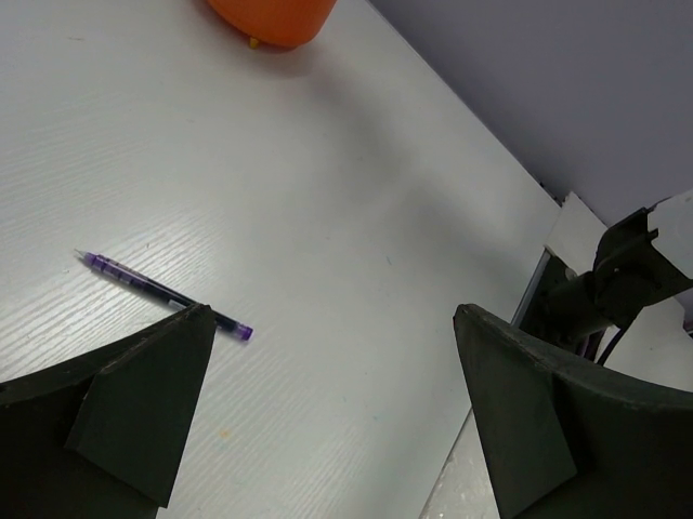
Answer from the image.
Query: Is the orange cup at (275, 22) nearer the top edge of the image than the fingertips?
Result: yes
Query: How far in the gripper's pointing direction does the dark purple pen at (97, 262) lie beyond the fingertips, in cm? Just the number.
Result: 8.7
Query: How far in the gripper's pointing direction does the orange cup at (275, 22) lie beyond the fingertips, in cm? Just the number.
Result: 37.8
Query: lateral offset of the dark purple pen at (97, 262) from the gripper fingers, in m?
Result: left by 0.152
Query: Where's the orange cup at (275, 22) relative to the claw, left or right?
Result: left
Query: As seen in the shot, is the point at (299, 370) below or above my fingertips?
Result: below
